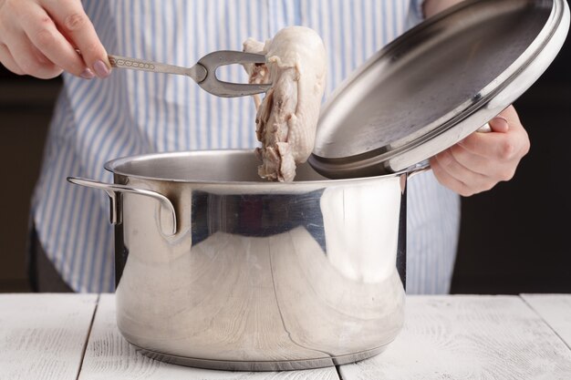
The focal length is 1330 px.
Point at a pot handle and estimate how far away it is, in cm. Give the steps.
Position in the image: (116, 199)
Opposite edges: (67, 179), (175, 215)
Apparent size = √((175 - 67)² + (215 - 179)²) = 114 px
Actual size ≈ 8.8 cm
Depth = focal length · actual size / apparent size = 1330 · 8.8 / 114 = 102.7 cm
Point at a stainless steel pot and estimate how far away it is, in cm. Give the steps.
Position in the image: (254, 262)
Opposite edges: (71, 180), (402, 282)
Apparent size = √((402 - 71)² + (282 - 180)²) = 346 px
Actual size ≈ 25.7 cm
Depth = focal length · actual size / apparent size = 1330 · 25.7 / 346 = 98.8 cm
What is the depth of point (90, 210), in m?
1.48
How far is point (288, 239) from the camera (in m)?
0.97
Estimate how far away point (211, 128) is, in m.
1.40
